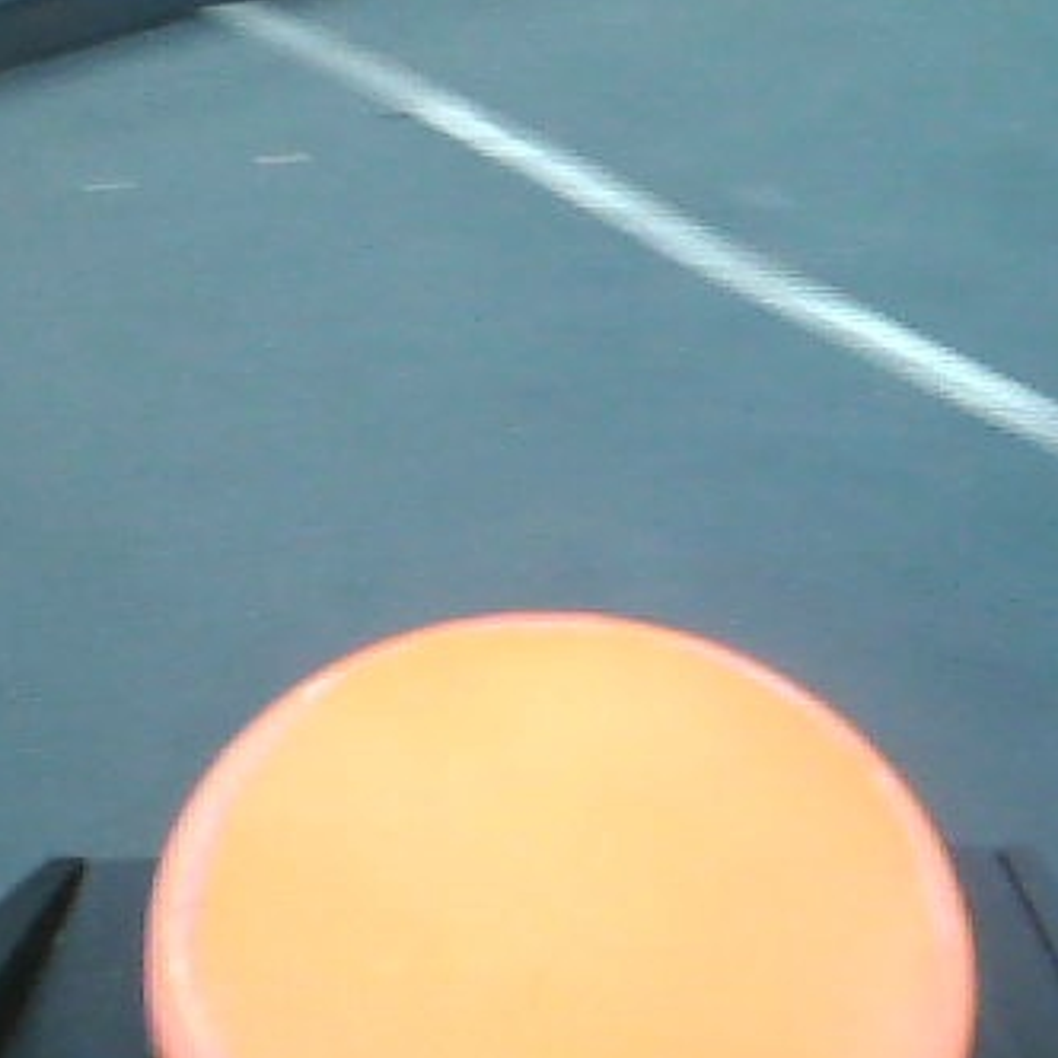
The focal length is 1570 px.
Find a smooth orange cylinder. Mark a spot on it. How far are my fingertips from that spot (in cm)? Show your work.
Where the fingertips would meet: pixel (513, 900), depth ≈ 12.0 cm
Smooth orange cylinder: pixel (562, 967), depth ≈ 8.8 cm
Forward = object depth − fingertip depth = 8.8 − 12.0 = -3.2 cm
Right of the fingertips ≈ 0.3 cm
Down from the fingertips ≈ -0.4 cm
Distance = √(forward² + right² + down²) = √((-3.2)² + 0.3² + (-0.4)²) = 3.2 cm
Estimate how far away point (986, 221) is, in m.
0.923
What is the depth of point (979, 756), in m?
0.569
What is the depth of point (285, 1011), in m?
0.086
